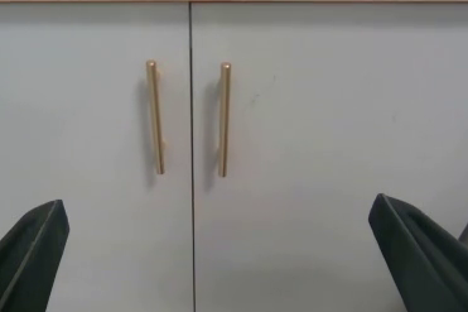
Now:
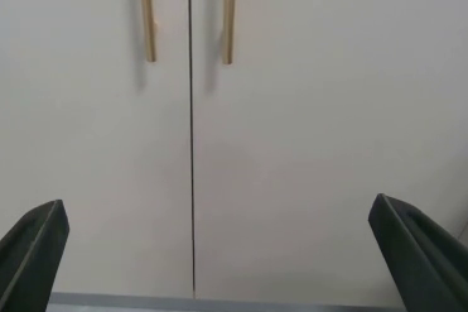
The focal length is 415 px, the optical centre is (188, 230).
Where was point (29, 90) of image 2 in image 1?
[57, 184]
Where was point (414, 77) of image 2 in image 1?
[378, 182]
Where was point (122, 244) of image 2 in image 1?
[133, 298]
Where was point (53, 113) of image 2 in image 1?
[76, 201]
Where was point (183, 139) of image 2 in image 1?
[186, 222]
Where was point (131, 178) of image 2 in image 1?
[141, 249]
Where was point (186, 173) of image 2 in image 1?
[188, 246]
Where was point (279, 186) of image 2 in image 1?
[268, 257]
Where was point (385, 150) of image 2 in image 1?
[357, 233]
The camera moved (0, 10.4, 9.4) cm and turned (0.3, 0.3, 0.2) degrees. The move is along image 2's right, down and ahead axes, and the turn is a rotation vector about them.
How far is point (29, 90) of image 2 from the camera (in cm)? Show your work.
Match in image 1: (57, 184)
Lens distortion: small
Without the rotation = (57, 184) rotated by (-0.3, -0.3, -0.2) degrees = (55, 187)
Parallax in y = 187 - 90 = 97 px
Pixels from centre = 187 - 230 = -43 px
Depth = (focal length * move down - pixels from centre * move ahead) / parallax = (415 * 10.4 - (-43) * 9.4) / 97 = (4316 - (-404.2)) / 97 = 4720.2 / 97 = 48.7 cm
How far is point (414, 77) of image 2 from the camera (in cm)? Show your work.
Match in image 1: (378, 182)
Lens distortion: small
Without the rotation = (378, 182) rotated by (-0.3, -0.3, -0.2) degrees = (375, 184)
Parallax in y = 184 - 77 = 107 px
Pixels from centre = 184 - 230 = -46 px
Depth = (focal length * move down - pixels from centre * move ahead) / parallax = (415 * 10.4 - (-46) * 9.4) / 107 = (4316 - (-432.4)) / 107 = 4748.4 / 107 = 44.4 cm
